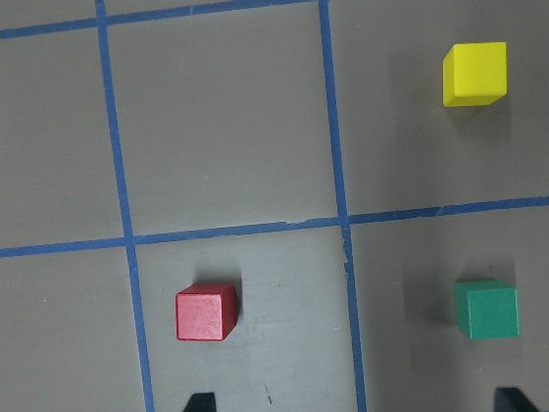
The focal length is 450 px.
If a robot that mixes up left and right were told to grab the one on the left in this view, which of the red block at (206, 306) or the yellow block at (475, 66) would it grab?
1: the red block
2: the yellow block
2
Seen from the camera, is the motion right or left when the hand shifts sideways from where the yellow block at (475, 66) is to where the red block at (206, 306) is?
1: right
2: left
2
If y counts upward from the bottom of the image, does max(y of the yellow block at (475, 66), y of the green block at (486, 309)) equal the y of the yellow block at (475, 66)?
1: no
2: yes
2
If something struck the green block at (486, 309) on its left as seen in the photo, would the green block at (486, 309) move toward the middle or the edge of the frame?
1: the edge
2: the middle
1
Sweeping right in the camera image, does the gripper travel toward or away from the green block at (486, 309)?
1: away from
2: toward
2
